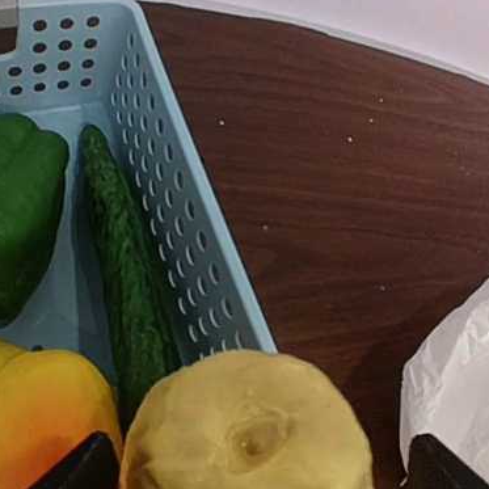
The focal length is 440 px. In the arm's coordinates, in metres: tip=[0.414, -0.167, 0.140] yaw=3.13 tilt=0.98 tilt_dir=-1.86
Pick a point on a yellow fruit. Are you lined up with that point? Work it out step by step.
Yellow fruit: pixel (247, 437)
Going straight down, the gripper lands at: (262, 460)
Gap right in the picture ≈ -0.007 m
Gap up in the picture ≈ 0.005 m
Picture right, in the arm's axes = (cos(yaw), sin(yaw)) = (cos(3.13), sin(3.13)) = (-1.000, 0.012)
Picture up, in the arm's axes = (-sin(yaw), cos(yaw)) = (-0.012, -1.000)
Move = gap right × picture right + gap up × picture up = -0.007 × (-1.000, 0.012) + 0.005 × (-0.012, -1.000) = (0.007, -0.005) m
Target = tip + move = (0.414, -0.167) + (0.007, -0.005) = (0.421, -0.172) m
Length of the move = √(0.007² + (-0.005)²) = 0.009 m
Lined up (within 0.02 m)? 0.009 < 0.02, so yes
